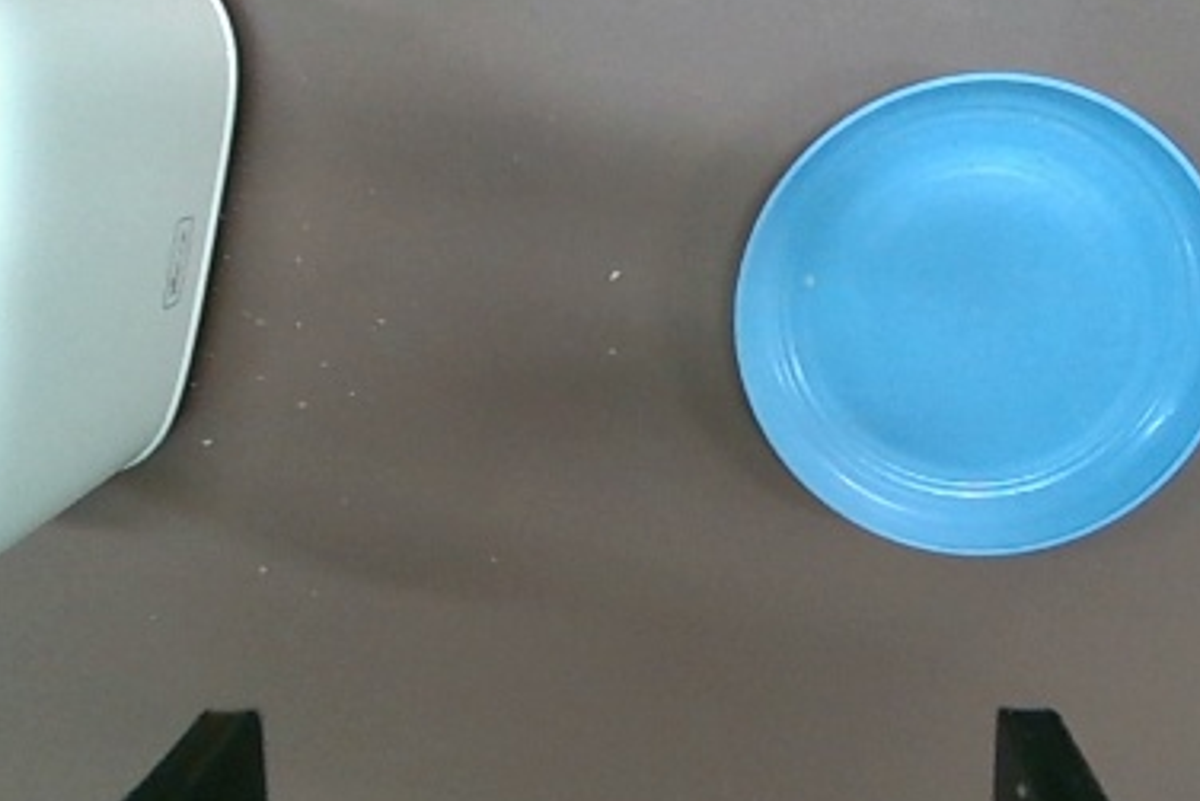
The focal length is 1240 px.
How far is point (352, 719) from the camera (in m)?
0.574
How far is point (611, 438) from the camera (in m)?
0.536
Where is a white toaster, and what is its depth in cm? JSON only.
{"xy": [4, 291], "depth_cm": 37.4}
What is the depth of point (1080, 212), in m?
0.495
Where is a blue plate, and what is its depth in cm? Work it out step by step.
Position in the image: (987, 314)
Endpoints: (987, 74), (987, 556)
Size in the image = 556 - 74 = 482 px
Actual size: about 20.0 cm
Distance = focal length * actual size / size in the image = 1240 * 20.0 / 482 = 51.5 cm
